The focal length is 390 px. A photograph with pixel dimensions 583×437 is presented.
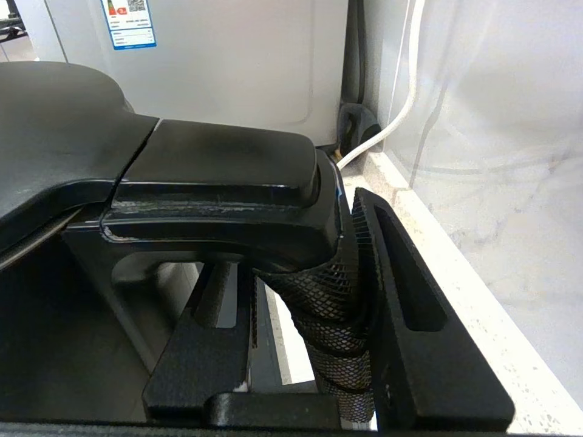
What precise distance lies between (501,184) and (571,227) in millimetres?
63

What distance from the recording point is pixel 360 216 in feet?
0.370

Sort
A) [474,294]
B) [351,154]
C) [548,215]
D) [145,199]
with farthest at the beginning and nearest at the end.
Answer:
[351,154] → [474,294] → [548,215] → [145,199]

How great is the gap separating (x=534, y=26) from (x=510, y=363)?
0.229 meters

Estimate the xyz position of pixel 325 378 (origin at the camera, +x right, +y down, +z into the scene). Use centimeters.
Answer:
(1.0, 4.5, 11.2)

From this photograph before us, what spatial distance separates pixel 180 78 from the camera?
0.409m

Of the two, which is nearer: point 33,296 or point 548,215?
point 33,296

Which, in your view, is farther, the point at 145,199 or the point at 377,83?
the point at 377,83

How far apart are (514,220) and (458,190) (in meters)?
0.066

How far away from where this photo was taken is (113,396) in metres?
0.112

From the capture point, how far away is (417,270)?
93 millimetres

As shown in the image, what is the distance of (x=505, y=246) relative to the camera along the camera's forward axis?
0.306m

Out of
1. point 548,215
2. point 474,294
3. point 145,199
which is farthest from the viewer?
point 474,294

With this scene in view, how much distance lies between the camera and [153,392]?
0.066 meters

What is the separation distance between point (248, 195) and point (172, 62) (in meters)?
0.374

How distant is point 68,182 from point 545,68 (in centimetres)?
27.6

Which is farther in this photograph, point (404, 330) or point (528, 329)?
point (528, 329)

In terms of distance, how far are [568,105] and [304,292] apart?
0.232 meters

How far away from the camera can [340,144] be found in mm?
514

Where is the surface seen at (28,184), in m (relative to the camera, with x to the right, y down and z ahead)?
(-0.049, -0.006, 0.071)

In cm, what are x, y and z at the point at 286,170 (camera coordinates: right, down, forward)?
(-0.1, -0.9, 7.8)

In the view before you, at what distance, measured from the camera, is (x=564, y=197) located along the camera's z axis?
250 mm

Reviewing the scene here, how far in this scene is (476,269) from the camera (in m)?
0.345
